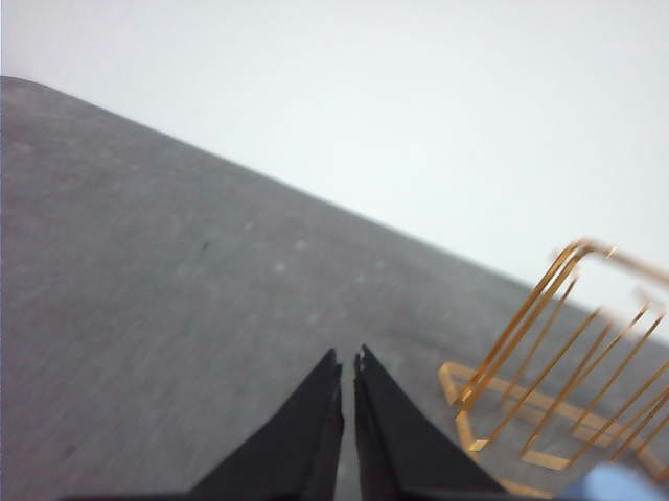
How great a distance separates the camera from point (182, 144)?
70.1 centimetres

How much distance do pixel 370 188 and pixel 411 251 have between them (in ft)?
0.39

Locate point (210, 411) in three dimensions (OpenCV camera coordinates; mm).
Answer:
(-86, 102, 299)

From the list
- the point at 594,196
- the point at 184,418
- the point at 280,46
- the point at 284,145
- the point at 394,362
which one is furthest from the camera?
the point at 594,196

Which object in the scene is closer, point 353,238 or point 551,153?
point 353,238

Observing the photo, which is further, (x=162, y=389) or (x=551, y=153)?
(x=551, y=153)

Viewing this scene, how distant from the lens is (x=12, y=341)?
28.1cm

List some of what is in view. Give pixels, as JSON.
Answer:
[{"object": "rack", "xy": [555, 365]}]

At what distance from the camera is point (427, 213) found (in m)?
0.76

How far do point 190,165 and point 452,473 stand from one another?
63.5 centimetres

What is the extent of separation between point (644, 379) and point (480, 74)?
0.48m

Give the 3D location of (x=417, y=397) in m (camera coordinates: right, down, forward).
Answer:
(0.059, 0.125, 0.402)

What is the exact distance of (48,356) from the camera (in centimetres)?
28.4

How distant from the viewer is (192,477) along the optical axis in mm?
256

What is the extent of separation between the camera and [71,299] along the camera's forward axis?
332mm

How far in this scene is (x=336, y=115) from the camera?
696 mm

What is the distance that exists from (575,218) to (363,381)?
76.2cm

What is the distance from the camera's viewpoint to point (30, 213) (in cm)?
39.8
